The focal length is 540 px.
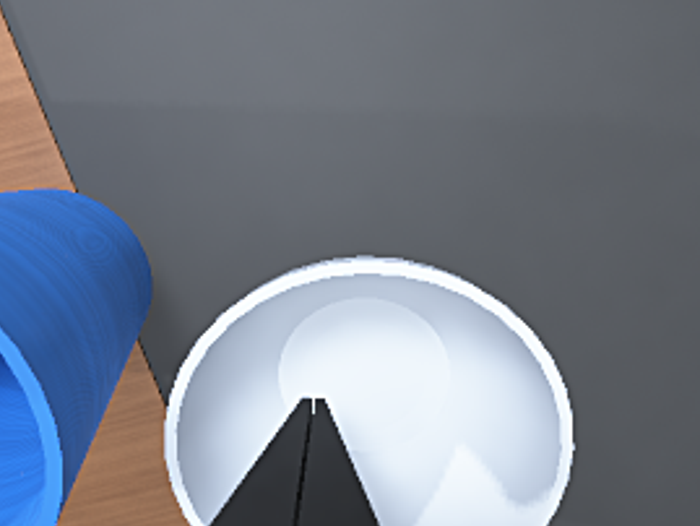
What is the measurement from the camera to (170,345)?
184 millimetres

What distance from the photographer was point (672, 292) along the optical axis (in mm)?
178

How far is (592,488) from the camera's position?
20.3 centimetres

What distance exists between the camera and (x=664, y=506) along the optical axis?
0.206m

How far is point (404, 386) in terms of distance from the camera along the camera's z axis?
18.5 centimetres

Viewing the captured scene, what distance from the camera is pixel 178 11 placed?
148 mm

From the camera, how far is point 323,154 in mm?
162

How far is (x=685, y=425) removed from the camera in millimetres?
195

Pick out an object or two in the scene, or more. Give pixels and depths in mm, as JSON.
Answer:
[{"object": "bowl", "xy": [399, 407], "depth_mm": 187}]
